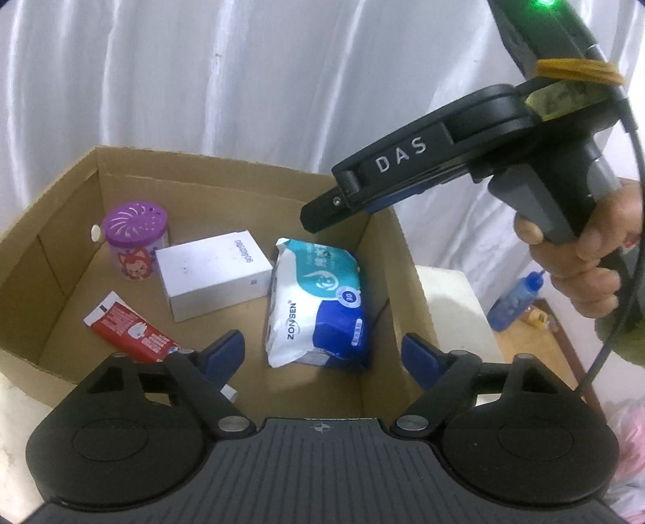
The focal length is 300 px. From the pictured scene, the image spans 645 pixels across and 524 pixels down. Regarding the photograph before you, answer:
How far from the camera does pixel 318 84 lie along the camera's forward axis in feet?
1.194

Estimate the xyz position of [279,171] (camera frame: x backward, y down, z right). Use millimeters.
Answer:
(-260, -86, -38)

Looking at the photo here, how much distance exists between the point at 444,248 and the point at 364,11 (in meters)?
0.500

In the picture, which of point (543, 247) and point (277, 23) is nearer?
point (543, 247)

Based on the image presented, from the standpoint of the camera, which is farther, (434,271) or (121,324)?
(434,271)

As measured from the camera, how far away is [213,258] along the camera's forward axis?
262 mm

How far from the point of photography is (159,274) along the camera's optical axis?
10.51 inches

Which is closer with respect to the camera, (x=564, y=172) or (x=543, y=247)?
(x=564, y=172)

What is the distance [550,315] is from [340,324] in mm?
1420

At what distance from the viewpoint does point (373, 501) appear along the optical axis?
0.039 meters

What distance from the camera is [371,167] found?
112mm

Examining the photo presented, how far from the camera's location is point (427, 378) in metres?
0.110

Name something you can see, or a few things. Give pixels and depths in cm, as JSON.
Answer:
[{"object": "blue bottle", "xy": [516, 298], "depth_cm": 96.1}, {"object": "white carton", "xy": [214, 278], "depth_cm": 24.8}, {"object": "purple-lidded jar", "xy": [135, 242], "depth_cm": 23.1}, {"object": "white curtain", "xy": [242, 81], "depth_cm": 31.6}, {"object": "cardboard box", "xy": [226, 181], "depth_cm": 26.2}, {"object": "red tube", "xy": [129, 331], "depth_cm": 20.7}]

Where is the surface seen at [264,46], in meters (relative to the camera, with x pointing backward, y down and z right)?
(-0.297, -0.276, -0.071)

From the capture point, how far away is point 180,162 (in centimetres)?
24.4

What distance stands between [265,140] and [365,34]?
0.213 m

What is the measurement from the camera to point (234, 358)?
0.125 metres

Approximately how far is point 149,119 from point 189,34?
0.423 feet
